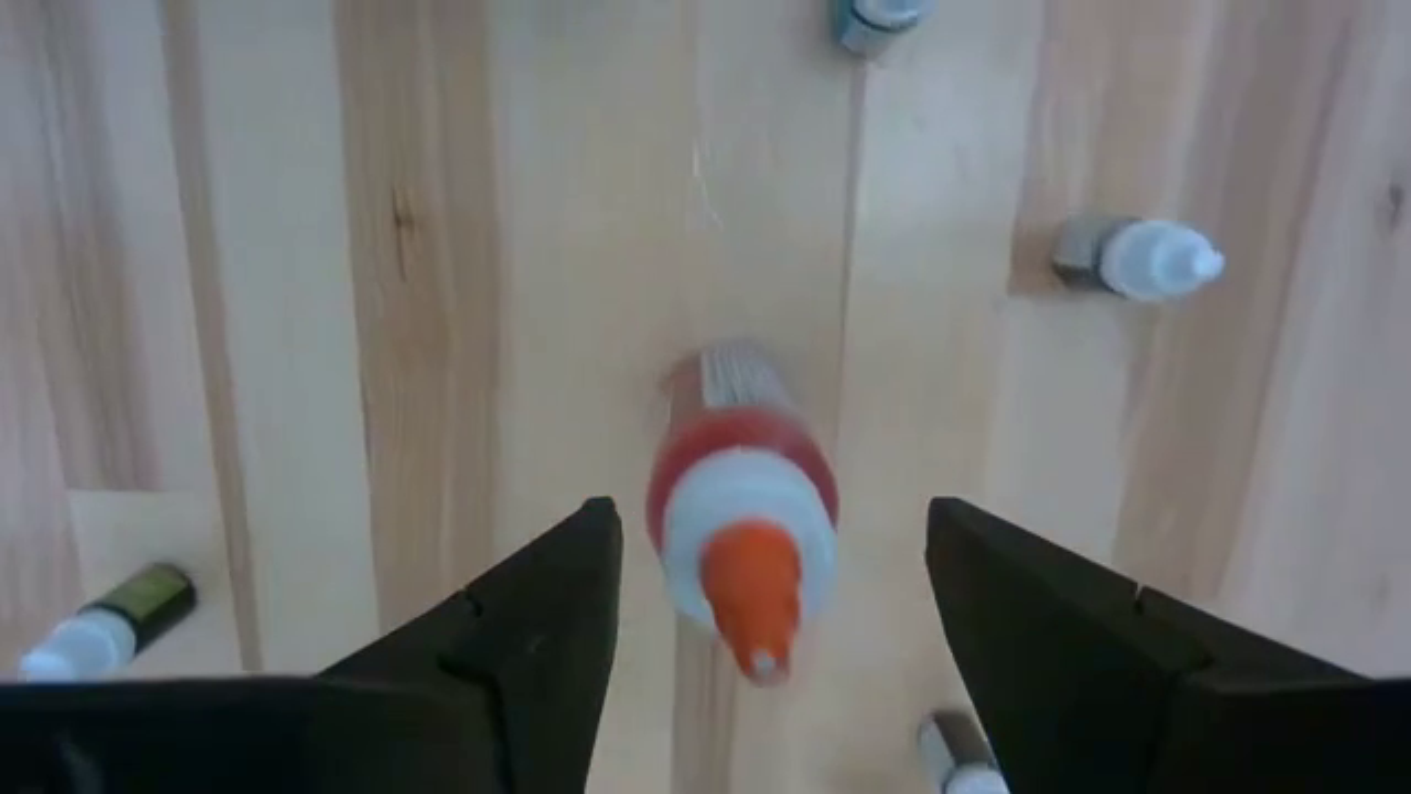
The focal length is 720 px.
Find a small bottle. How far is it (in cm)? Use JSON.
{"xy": [91, 647], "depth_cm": 18.2}
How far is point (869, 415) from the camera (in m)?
0.20
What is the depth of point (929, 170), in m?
0.19
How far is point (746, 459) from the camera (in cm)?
11.1
